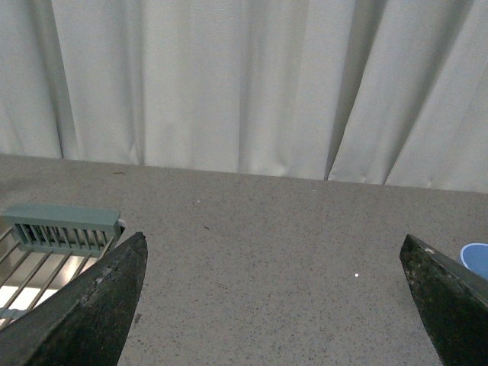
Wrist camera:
The hand-frame displacement from the fingertips to the blue cup at (473, 255) is 10.2 inches right, 7.0 inches down and 7.3 inches forward.
